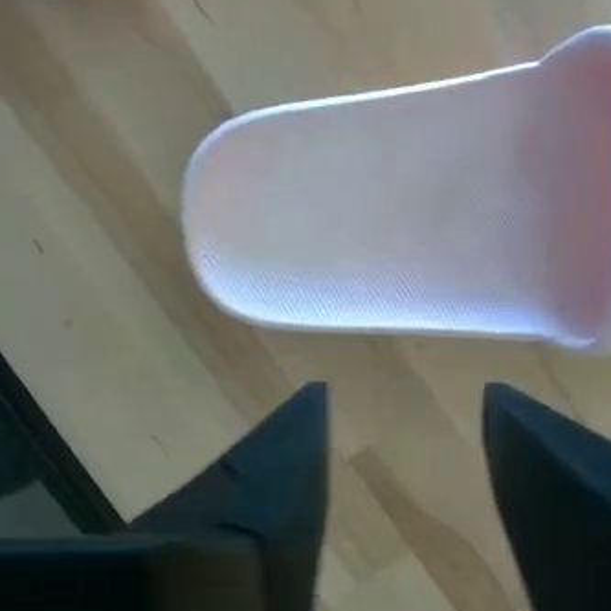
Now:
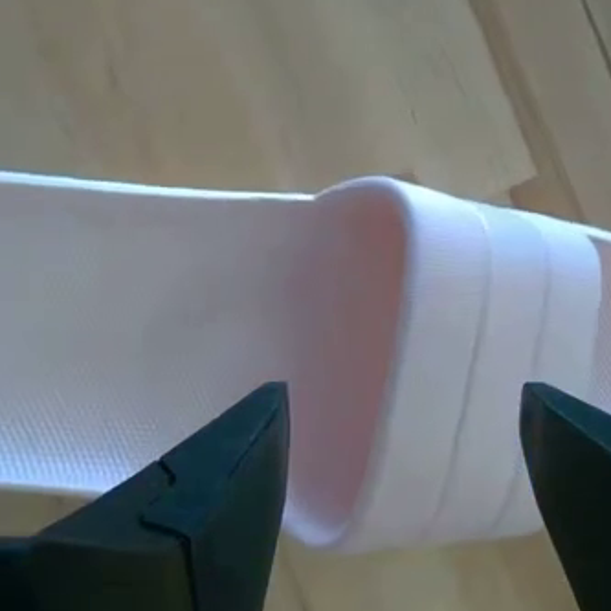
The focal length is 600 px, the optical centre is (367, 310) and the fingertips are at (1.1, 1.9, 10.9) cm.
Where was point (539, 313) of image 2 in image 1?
out of view
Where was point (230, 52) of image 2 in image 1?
out of view
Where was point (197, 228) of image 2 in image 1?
[444, 110]
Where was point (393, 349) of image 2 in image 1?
out of view
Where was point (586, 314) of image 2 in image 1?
out of view
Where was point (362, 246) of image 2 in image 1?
[589, 90]
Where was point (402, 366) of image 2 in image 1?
out of view
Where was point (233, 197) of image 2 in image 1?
[471, 79]
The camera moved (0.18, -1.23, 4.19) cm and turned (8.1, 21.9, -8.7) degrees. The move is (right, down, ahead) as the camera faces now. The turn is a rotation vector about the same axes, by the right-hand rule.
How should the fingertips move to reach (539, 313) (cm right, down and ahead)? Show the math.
In image 1: out of view, so can't triangulate
Depth by eye: about 15.1 cm
Right of the camera = (x - centre x) * depth / focal length = (539 - 367) * 15.1 / 600 = 4.3 cm
Down from the camera = (y - centre y) * depth / focal length = (313 - 310) * 15.1 / 600 = 0.1 cm
From the fingertips = (right, down, depth) - fingertips = (4.3, 0.1, 15.1) - (1.1, 1.9, 10.9) = (3.2, -1.8, 4.2) cm
Between the fingers? no
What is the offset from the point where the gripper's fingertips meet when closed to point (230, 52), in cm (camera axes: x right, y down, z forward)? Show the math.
In image 1: out of view, so can't triangulate
Depth by eye: about 18.2 cm
Right of the camera = (x - centre x) * depth / focal length = (230 - 367) * 18.2 / 600 = -4.2 cm
Down from the camera = (y - centre y) * depth / focal length = (52 - 310) * 18.2 / 600 = -7.8 cm
From the fingertips = (right, down, depth) - fingertips = (-4.2, -7.8, 18.2) - (1.1, 1.9, 10.9) = (-5.3, -9.7, 7.3) cm
Between the fingers? no
